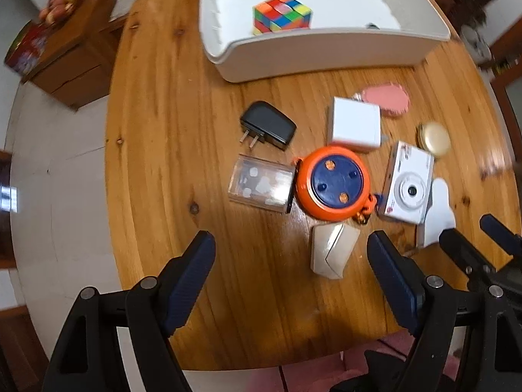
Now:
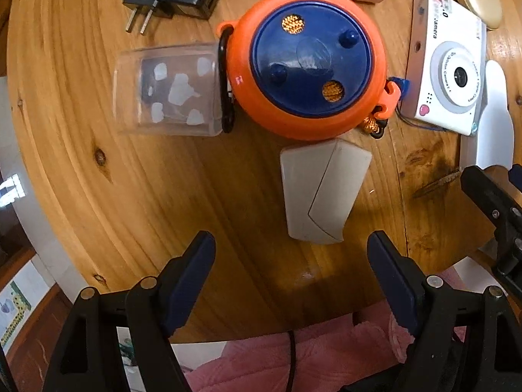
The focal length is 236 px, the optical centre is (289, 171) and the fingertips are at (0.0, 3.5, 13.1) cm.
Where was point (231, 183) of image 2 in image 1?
[281, 241]
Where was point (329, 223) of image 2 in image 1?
[336, 266]
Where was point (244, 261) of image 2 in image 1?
[277, 295]
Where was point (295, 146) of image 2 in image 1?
[321, 224]
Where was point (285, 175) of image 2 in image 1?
[316, 237]
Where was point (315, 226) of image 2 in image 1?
[328, 267]
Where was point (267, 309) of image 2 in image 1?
[283, 338]
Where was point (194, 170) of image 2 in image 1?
[261, 230]
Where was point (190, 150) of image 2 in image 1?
[262, 217]
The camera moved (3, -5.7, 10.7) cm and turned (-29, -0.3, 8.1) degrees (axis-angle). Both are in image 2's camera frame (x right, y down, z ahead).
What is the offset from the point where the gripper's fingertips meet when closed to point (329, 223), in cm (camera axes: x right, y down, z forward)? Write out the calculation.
In image 1: (336, 266)
Lens distortion: too large to triangulate
Depth by eye ≈ 12.3 cm
Right of the camera = (x − centre x) × depth ÷ focal length = (329 − 289) × 12.3 ÷ 236 = 2.1 cm
Down from the camera = (y − centre y) × depth ÷ focal length = (223 − 171) × 12.3 ÷ 236 = 2.7 cm
From the fingertips = (right, down, depth) − fingertips = (2.1, 2.7, 12.3) − (0.0, 3.5, 13.1) = (2.1, -0.8, -0.8) cm
If I closed now, would that point be between the fingertips? maybe
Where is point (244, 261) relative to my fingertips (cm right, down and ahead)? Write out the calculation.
In image 1: (277, 295)
Lens distortion: too large to triangulate
Depth by eye ≈ 15.8 cm
Right of the camera ≈ -3.2 cm
Down from the camera ≈ 6.4 cm
From the fingertips = (right, down, depth) − fingertips = (-3.2, 6.4, 15.8) − (0.0, 3.5, 13.1) = (-3.2, 2.9, 2.7) cm
If I closed now, would that point be between the fingertips? no
